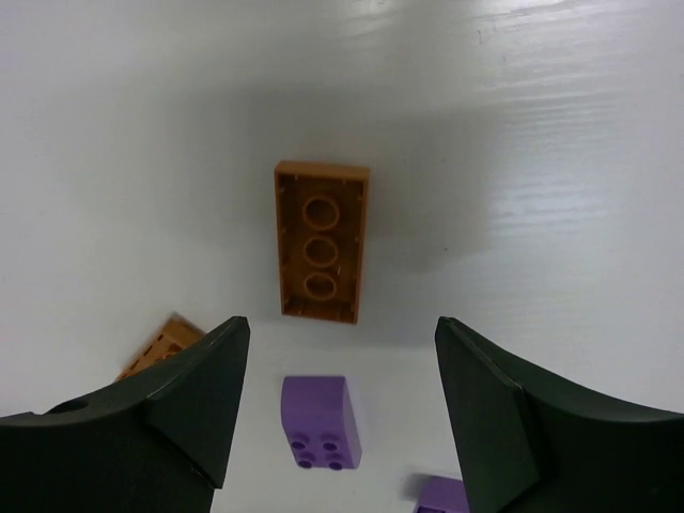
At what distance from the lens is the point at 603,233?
0.148 meters

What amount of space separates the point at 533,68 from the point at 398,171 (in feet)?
0.167

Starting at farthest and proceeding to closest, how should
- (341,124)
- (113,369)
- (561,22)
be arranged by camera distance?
(113,369) → (341,124) → (561,22)

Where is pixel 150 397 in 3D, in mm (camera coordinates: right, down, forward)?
(-37, 25, 77)

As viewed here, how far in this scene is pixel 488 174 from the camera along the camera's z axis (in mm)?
142

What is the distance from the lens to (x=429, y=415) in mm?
214

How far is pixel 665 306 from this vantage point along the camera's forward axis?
0.160 m

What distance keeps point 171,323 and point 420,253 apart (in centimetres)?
12.0

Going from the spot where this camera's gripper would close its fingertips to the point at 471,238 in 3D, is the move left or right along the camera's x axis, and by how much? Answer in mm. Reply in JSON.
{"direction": "right", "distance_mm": 48}

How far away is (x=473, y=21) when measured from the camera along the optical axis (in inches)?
4.65

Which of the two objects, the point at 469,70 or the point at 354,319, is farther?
the point at 354,319

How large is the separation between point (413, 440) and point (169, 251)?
6.23 inches

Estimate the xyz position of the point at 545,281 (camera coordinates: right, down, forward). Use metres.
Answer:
(0.075, 0.008, 0.161)

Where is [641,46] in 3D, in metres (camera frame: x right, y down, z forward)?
(0.081, -0.060, 0.116)

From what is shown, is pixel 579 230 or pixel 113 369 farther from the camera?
pixel 113 369

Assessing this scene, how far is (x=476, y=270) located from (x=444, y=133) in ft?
0.183

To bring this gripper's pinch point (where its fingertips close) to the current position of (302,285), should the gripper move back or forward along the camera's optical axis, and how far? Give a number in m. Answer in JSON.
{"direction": "forward", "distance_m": 0.019}

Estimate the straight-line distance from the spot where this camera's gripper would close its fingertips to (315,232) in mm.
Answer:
34

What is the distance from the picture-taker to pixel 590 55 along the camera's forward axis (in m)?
0.119

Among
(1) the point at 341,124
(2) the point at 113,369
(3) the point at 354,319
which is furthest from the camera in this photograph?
(2) the point at 113,369

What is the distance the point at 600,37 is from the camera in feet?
0.381

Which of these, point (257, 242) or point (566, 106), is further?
point (257, 242)

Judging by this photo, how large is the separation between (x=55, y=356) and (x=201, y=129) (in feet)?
0.555

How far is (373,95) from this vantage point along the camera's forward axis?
0.133 m

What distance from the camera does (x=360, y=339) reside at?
191 millimetres

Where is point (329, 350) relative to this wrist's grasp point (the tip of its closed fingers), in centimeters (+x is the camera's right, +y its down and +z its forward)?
(-0.7, 2.0, 4.8)

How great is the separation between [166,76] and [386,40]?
0.073 meters
